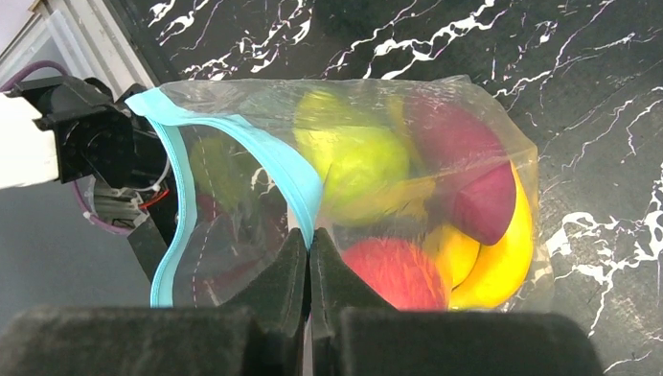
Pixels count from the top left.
Behind point (565, 333), at a greater camera distance, sits point (106, 302), by 17 inches.
In camera coordinates, point (53, 61) has a depth of 21 inches.
From the look of it, point (83, 94) is 13 inches from the camera.
Checking point (263, 70) against point (485, 71), the one with less depth is point (485, 71).
